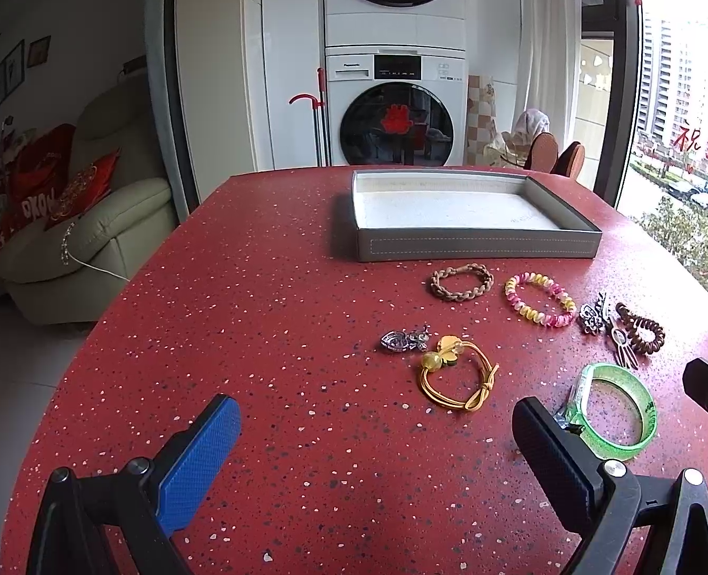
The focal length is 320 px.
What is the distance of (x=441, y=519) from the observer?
12.7 centimetres

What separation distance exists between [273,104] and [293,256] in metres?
1.187

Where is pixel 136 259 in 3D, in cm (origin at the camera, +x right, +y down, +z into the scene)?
(-75.4, -10.5, 94.0)

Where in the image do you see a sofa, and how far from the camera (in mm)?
(98, 239), 756 mm

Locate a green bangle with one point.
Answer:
(616, 410)

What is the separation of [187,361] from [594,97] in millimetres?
1685

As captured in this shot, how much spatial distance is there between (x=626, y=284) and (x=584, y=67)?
4.281ft

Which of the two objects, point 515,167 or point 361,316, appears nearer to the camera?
point 361,316

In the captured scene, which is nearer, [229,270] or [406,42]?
[229,270]

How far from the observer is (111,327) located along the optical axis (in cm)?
26.2

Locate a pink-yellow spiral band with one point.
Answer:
(540,298)

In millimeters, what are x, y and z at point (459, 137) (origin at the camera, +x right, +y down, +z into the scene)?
(458, -673, 1285)

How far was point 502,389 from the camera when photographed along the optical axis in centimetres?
18.9

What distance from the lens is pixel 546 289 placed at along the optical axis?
0.891 feet

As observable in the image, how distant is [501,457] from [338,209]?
0.365 meters

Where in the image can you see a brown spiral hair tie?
(641, 332)

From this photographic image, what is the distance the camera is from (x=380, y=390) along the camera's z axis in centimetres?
19.7

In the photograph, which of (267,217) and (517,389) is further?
(267,217)

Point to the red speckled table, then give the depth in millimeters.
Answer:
(292, 471), 155 millimeters

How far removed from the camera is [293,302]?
0.902 feet

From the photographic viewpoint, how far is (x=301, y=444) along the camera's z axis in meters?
0.169

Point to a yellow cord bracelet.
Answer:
(458, 376)

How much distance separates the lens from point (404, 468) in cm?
15.3
